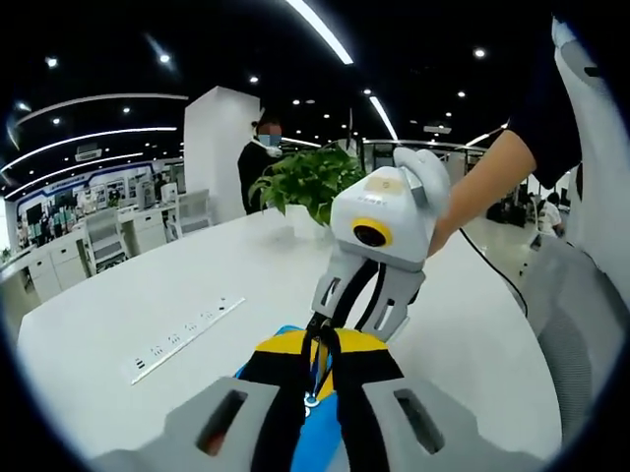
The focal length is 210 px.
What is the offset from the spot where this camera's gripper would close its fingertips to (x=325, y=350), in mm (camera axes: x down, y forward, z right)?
(30, 31, 1)

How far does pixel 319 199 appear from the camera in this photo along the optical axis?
2.070 feet

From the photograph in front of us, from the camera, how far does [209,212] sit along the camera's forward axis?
2366 mm

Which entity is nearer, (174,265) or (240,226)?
(174,265)

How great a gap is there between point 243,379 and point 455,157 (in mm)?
6461

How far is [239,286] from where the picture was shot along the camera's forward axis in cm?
43.4

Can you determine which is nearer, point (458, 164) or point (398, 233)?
point (398, 233)

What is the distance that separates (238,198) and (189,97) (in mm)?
2205

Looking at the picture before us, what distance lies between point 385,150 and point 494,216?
3.50 meters

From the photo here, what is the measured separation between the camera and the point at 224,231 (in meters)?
0.89

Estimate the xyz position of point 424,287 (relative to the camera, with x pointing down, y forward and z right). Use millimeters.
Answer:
(108, 399, 226)

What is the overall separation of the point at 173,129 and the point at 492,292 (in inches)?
221.02

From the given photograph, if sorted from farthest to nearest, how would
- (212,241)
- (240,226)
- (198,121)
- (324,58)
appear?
(198,121) → (324,58) → (240,226) → (212,241)

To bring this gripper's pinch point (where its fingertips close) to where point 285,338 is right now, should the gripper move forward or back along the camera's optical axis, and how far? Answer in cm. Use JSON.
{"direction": "back", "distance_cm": 1.8}

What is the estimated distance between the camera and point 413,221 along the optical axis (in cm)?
11.6

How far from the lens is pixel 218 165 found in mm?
2642

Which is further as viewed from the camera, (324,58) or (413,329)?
(324,58)

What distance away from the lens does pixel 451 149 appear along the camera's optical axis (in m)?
4.68

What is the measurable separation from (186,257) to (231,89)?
3256 mm

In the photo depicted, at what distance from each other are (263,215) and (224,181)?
6.707 ft

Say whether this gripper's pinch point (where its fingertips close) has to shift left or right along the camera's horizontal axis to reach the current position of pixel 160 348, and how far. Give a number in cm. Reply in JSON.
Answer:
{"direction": "left", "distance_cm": 25.7}

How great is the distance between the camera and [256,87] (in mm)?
2869

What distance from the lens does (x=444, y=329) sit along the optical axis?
0.886 feet

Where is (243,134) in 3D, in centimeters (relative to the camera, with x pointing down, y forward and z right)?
(-170.0, 297.3, -124.6)

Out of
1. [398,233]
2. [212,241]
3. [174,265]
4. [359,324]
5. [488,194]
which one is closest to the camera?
[398,233]

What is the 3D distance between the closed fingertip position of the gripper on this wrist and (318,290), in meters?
0.06

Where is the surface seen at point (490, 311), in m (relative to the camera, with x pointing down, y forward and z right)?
(0.142, 0.281, 0.329)
